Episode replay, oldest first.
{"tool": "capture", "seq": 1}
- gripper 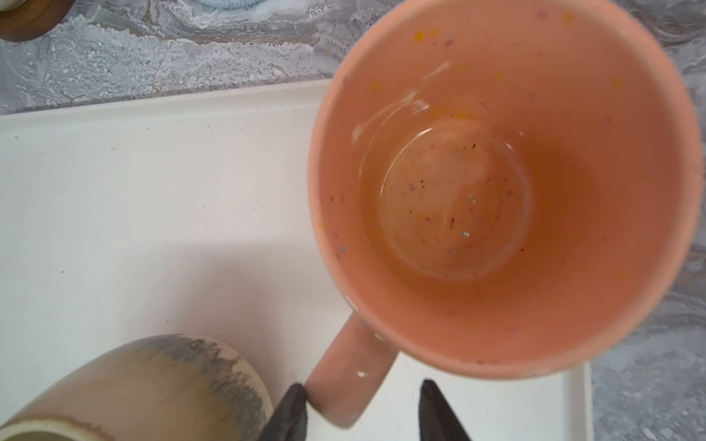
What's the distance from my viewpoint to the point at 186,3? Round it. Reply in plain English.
Looks like 8 inches.
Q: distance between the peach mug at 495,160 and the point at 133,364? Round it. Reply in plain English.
About 7 inches, straight-line.
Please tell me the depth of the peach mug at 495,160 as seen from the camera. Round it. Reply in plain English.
6 inches or so.
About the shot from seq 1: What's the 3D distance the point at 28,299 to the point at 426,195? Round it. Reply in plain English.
They're about 11 inches apart.
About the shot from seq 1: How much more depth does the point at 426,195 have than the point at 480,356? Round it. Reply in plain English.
It's 3 inches farther away.
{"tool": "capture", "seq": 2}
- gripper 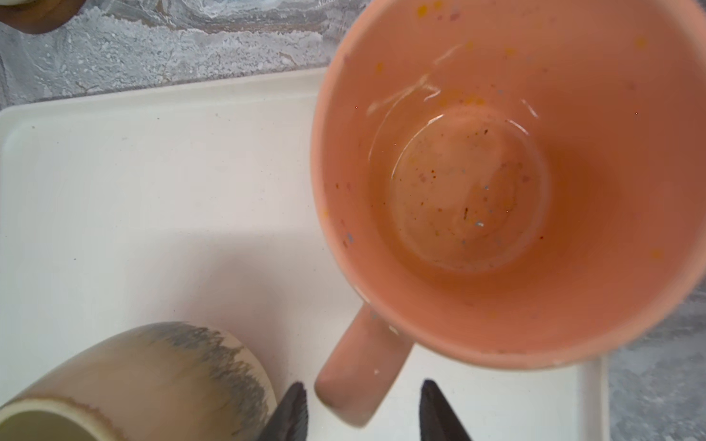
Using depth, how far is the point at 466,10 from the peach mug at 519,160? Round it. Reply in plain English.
Estimated: 3 inches.
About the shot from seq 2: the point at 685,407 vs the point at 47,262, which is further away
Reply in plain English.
The point at 47,262 is farther.
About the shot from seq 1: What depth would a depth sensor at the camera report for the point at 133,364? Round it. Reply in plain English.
The camera is 5 inches from the point at 133,364.
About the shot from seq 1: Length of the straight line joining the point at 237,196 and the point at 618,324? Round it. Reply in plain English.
Straight line: 7 inches.
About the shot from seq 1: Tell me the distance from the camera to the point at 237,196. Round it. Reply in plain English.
Close to 8 inches.
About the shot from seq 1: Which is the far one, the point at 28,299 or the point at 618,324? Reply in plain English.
The farther one is the point at 28,299.
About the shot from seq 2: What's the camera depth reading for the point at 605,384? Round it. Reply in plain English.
6 inches.
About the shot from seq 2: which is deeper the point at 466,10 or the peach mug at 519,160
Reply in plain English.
Looks like the peach mug at 519,160.
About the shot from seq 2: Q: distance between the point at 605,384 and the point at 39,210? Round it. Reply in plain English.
That's roughly 14 inches.
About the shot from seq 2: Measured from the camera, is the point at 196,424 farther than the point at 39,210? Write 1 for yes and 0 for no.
0
